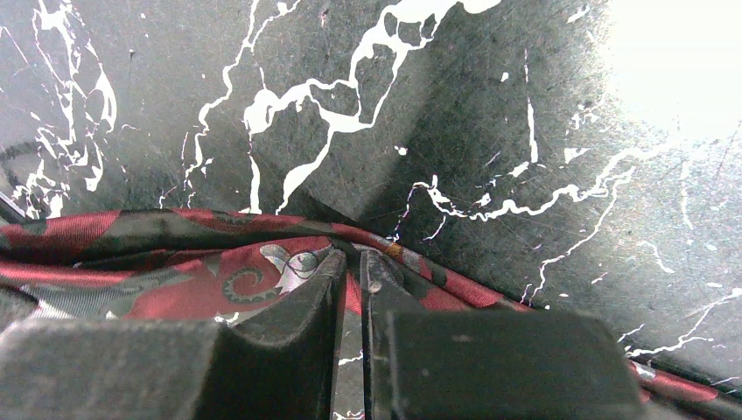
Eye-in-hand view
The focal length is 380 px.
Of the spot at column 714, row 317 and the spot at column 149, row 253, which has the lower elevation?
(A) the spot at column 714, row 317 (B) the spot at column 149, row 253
(A) the spot at column 714, row 317

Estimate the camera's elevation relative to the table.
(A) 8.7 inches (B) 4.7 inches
(B) 4.7 inches

